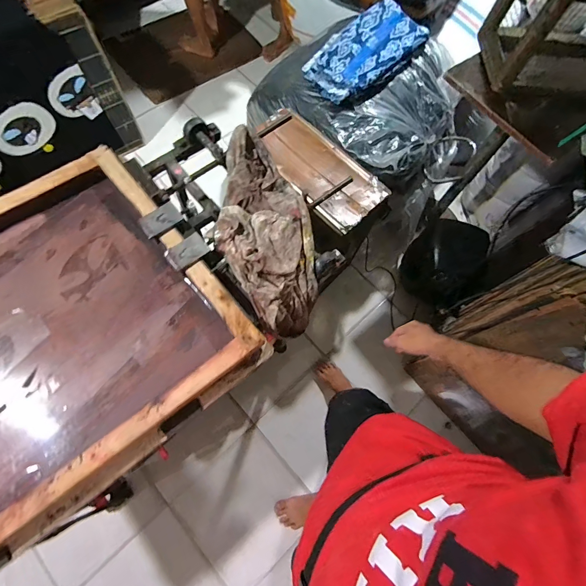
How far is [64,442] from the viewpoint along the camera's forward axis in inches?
23.50

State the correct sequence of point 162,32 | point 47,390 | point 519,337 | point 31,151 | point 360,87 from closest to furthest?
point 47,390
point 519,337
point 360,87
point 31,151
point 162,32

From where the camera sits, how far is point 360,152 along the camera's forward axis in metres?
1.068

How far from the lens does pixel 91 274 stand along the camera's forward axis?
27.42 inches

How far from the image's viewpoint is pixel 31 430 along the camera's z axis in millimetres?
601

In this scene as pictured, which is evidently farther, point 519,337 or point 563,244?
point 519,337

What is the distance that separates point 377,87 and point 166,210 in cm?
87.9

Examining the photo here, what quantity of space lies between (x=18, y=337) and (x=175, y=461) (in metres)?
0.827

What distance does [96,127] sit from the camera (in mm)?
1539

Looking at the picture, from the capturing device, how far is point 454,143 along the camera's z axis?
1.456 meters

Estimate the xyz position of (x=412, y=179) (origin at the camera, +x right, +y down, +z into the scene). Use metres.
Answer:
(0.487, -0.462, 1.350)

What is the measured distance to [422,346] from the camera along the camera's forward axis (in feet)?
1.998

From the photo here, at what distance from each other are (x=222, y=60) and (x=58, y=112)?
109.2 cm

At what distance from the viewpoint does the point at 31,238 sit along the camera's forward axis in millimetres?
705

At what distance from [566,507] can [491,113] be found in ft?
3.387

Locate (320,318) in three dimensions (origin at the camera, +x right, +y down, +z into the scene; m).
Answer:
(0.119, 0.111, 1.457)

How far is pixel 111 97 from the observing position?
58.85 inches

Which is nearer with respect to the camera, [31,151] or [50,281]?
[50,281]

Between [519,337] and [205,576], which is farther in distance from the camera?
[205,576]

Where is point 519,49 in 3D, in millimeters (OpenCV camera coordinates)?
(579, -624, 850)

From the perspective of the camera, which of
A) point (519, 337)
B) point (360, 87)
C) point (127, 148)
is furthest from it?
point (127, 148)

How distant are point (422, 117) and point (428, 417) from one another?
117.2cm

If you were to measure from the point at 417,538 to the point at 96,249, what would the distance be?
749 mm
